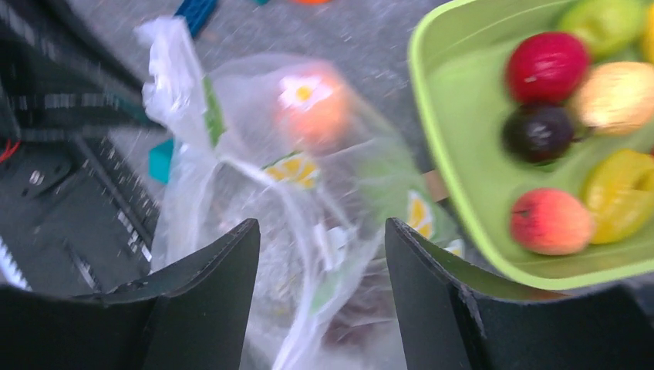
Question: If this image were spun half a turn, would the gripper appear left of the dark plum?
Answer: no

Question: Is a rightward sweep from the image centre the one that risks meeting the red apple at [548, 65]?
Answer: yes

Question: Which way, right or left, should a helper shove the red apple, as seen by the camera, so the gap between it and the gripper shrinks?
Answer: left

Question: Suppose two grippers wait at opposite side edges of the image. Which one, right or left, has the longer reach to the dark plum?
Answer: left

